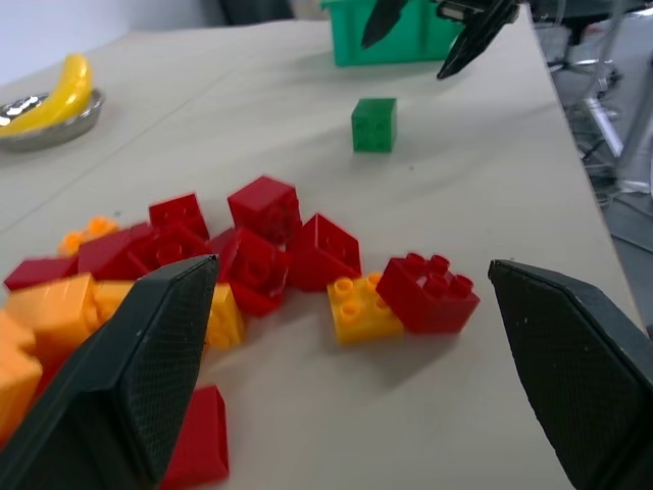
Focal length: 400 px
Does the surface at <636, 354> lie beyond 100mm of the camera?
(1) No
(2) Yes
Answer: 1
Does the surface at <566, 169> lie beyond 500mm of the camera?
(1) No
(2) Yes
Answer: 1
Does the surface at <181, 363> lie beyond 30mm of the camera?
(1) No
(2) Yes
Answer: 2
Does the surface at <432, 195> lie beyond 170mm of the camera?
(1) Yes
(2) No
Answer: 1
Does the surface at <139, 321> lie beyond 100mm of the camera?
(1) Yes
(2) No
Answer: 2
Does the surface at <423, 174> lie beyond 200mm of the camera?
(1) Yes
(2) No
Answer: 1
